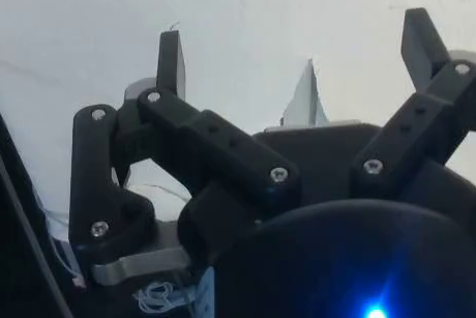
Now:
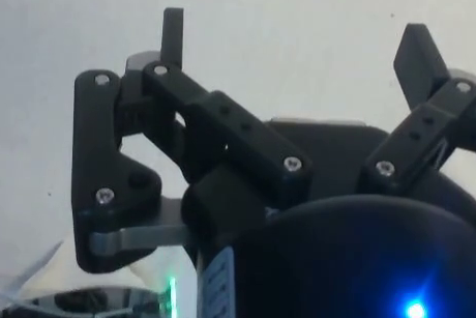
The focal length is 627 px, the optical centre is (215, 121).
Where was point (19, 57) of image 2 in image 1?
[49, 23]
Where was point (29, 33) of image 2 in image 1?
[51, 1]
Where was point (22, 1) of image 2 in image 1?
out of view
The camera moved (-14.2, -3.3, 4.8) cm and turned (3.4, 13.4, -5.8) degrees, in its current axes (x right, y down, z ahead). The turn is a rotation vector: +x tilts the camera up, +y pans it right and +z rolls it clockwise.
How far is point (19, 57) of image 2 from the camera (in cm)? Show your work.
Same point in image 1: (49, 23)
Lens distortion: small
With the camera's turn undone = (49, 23) rotated by (-3.4, -13.4, 5.8) degrees = (-109, 28)
Disparity in x = -109 − 19 = -128 px
Pixels from centre = -109 − 215 = -324 px
Depth = (focal length × move right − pixels from centre × move ahead) ÷ disparity = (627 × (-14.2) − (-324) × 4.8) ÷ (-128) = (-8903.4 − (-1555.2)) ÷ (-128) = -7348.2 ÷ (-128) = 57.4 cm
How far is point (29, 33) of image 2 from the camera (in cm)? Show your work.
Same point in image 1: (51, 1)
Lens distortion: small
With the camera's turn undone = (51, 1) rotated by (-3.4, -13.4, 5.8) degrees = (-103, 5)
Disparity in x = -103 − 29 = -132 px
Pixels from centre = -103 − 215 = -318 px
Depth = (focal length × move right − pixels from centre × move ahead) ÷ disparity = (627 × (-14.2) − (-318) × 4.8) ÷ (-132) = (-8903.4 − (-1526.4)) ÷ (-132) = -7377 ÷ (-132) = 55.9 cm
